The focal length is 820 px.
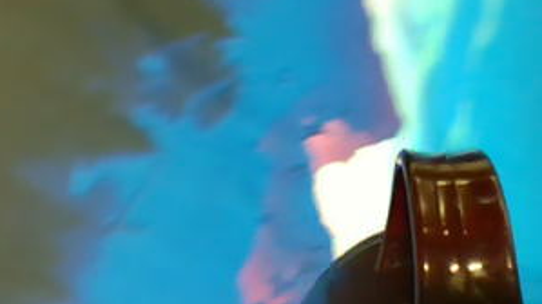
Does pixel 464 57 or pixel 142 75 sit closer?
pixel 142 75

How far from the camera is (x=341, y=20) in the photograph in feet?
1.858

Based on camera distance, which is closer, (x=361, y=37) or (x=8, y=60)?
(x=8, y=60)

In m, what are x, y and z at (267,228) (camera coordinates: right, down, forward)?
(-0.002, 0.050, 0.526)

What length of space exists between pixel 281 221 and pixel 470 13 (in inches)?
8.02

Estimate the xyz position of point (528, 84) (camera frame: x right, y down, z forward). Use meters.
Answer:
(0.182, -0.048, 0.575)

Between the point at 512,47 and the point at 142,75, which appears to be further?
the point at 512,47

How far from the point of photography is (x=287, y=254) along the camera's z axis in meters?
0.524

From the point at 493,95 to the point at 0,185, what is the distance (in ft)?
1.089

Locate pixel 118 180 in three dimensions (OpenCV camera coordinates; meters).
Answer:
(-0.096, 0.018, 0.521)

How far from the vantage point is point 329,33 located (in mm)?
563

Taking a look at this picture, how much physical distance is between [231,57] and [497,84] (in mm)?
188

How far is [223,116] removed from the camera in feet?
1.768

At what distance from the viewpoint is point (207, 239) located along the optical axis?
0.520 metres

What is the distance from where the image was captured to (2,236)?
1.657ft

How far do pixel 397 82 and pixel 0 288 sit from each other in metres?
0.288

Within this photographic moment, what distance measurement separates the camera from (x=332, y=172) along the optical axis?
1.773 ft

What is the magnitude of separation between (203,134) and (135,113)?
4.6cm

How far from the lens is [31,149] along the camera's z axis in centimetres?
51.8

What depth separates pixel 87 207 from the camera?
51.5 centimetres

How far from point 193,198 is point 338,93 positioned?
0.121m
